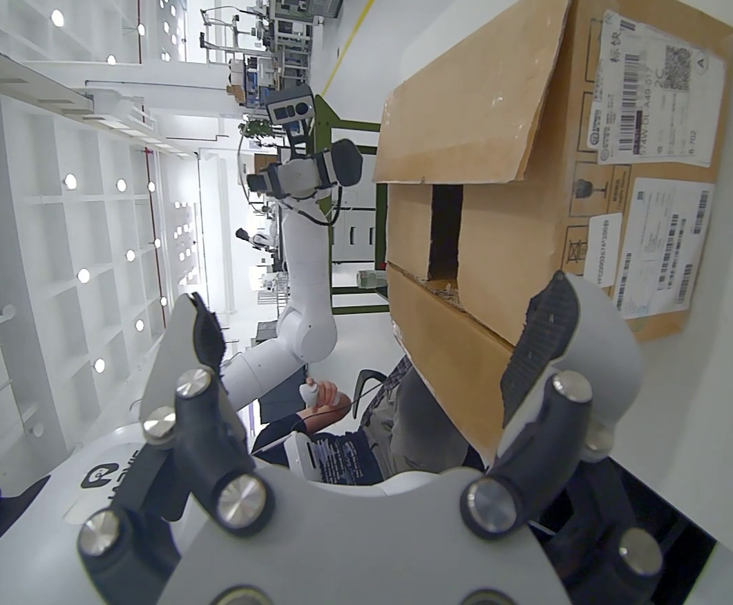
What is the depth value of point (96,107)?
4.661 meters
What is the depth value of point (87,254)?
5.301 meters
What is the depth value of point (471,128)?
0.238 meters
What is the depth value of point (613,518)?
0.068 meters
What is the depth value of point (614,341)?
0.077 meters
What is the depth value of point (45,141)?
4.372 meters
